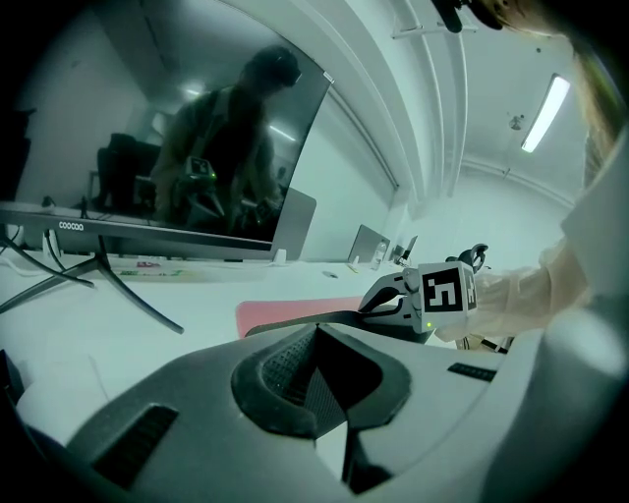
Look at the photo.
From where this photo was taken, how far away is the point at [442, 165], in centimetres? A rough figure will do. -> approximately 121 centimetres
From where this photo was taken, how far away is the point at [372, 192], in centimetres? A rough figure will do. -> approximately 139 centimetres
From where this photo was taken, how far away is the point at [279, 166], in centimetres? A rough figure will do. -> approximately 21 centimetres
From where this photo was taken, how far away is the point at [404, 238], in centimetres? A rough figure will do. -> approximately 231 centimetres
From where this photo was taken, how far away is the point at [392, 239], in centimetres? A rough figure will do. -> approximately 183 centimetres
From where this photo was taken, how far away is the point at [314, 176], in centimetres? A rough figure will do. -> approximately 82 centimetres
